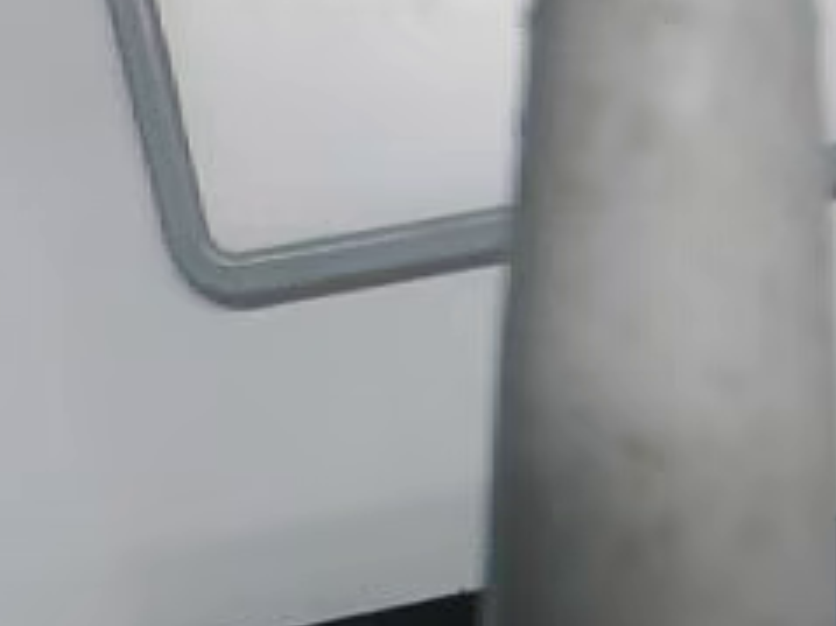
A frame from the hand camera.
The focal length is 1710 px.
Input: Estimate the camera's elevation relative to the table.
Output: 332 mm
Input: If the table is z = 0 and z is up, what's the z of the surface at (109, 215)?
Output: 0 mm
